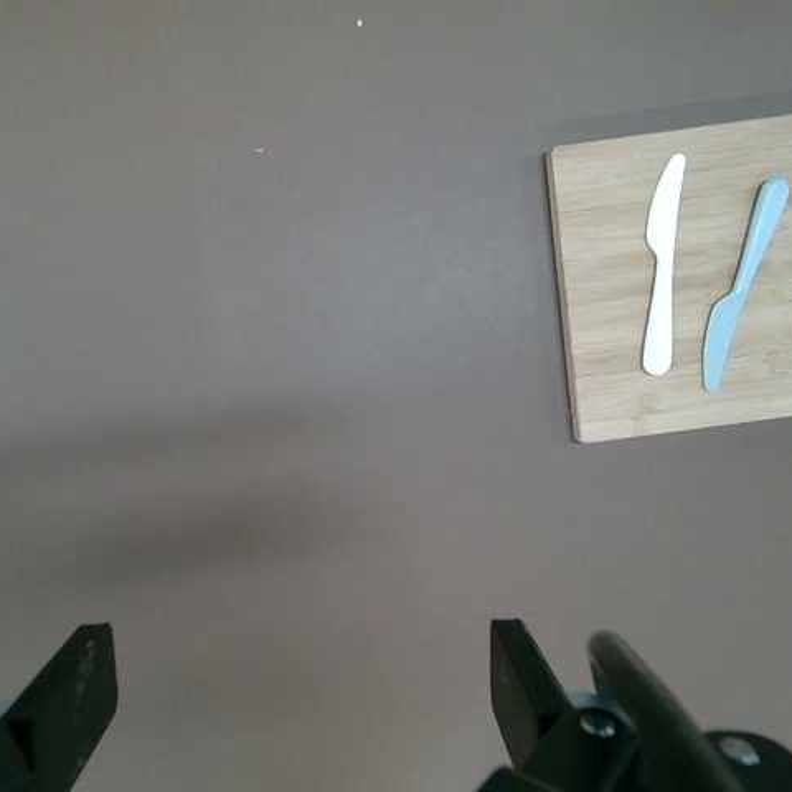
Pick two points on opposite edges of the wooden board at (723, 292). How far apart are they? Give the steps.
Real span ≈ 23.6 cm
Edge pixels: (704, 127), (738, 420)
Span in the image = √((738 − 704)² + (420 − 127)²) = 295 px
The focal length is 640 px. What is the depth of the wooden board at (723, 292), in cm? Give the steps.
Depth = focal length × real span ÷ span in the image = 640 × 23.6 ÷ 295 = 51.2 cm
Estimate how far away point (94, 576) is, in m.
0.543
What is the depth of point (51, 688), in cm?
11.9
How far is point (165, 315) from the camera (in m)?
0.523
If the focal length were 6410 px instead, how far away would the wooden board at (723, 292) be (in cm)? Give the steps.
Depth = focal length × real span ÷ span in the image = 6410 × 23.6 ÷ 295 = 512.8 cm
